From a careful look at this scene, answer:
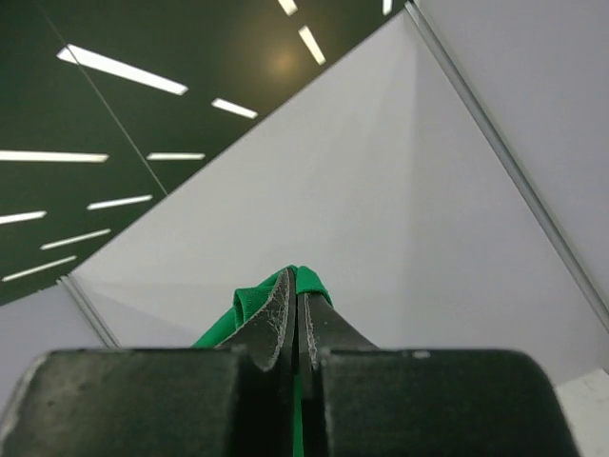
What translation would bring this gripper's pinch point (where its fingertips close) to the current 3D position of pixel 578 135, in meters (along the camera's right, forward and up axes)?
(0.448, 0.447, 0.173)

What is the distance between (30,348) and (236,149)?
0.746 m

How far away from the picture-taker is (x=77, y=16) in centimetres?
113.5

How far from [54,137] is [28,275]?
0.817m

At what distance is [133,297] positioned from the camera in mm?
1094

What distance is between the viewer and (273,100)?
82.88 inches

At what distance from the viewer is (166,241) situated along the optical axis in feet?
3.394

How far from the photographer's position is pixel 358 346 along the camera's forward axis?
0.078 m

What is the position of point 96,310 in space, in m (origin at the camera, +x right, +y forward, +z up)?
(-0.635, 1.137, -0.251)

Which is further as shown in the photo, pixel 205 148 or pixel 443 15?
pixel 205 148

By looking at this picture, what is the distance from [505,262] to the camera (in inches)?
33.73

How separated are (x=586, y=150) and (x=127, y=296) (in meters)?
1.150

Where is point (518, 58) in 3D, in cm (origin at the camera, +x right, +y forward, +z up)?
(36.7, 62.7, 29.1)

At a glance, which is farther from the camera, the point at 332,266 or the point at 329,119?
the point at 332,266

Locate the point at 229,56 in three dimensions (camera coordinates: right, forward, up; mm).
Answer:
(-326, 1653, 771)

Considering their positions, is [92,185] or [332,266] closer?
[332,266]

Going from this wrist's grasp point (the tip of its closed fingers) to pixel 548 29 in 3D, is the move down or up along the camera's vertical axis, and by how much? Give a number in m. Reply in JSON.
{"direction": "up", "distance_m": 0.315}

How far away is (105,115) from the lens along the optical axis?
1.452 metres

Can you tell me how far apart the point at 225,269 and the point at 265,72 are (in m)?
1.249

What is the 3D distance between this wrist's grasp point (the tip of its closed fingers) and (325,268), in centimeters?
81.4

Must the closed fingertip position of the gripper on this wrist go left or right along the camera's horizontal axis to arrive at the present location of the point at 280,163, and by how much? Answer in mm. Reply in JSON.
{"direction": "left", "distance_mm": 54}

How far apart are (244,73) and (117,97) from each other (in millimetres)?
613

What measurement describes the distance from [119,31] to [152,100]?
1.092ft

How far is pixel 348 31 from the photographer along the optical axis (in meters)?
2.031

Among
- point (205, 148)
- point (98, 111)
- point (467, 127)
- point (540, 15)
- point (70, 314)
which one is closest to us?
point (540, 15)

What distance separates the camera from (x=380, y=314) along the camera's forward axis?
0.949m

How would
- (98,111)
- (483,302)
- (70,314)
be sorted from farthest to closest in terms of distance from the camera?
(98,111), (70,314), (483,302)
